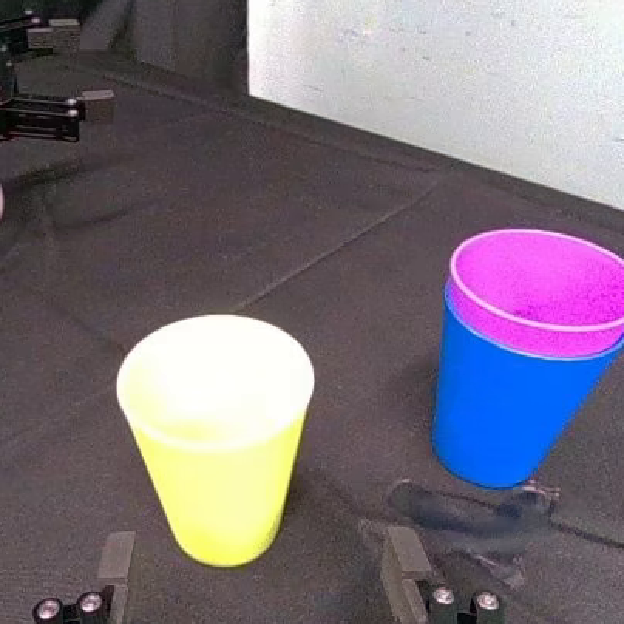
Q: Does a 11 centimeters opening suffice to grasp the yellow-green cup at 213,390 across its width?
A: Yes.
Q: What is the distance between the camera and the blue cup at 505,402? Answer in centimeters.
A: About 21.9 centimeters.
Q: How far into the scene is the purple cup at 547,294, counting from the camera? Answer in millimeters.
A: About 247 millimeters.
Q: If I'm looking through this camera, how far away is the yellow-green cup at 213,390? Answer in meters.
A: About 0.233 meters.
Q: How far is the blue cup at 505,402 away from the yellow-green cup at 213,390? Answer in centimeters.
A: About 10.7 centimeters.
